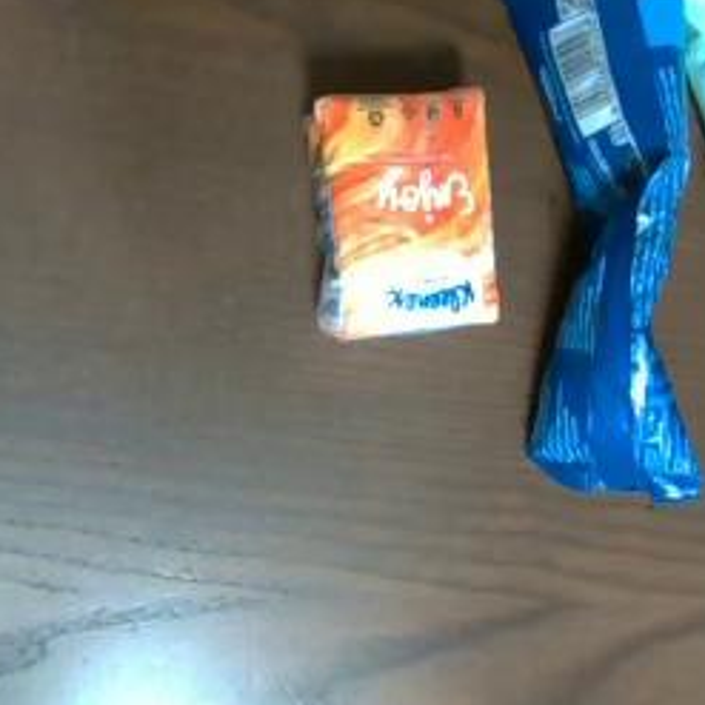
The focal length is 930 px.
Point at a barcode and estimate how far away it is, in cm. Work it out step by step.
Position in the image: (580, 49)
Opposite edges: (570, 20), (601, 130)
Size in the image = sqrt((601 - 570)^2 + (130 - 20)^2) = 114 px
True size ≈ 3.6 cm
Depth = focal length * true size / size in the image = 930 * 3.6 / 114 = 29.4 cm
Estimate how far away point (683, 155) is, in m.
0.282
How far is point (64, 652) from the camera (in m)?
0.303
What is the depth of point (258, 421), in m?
0.310
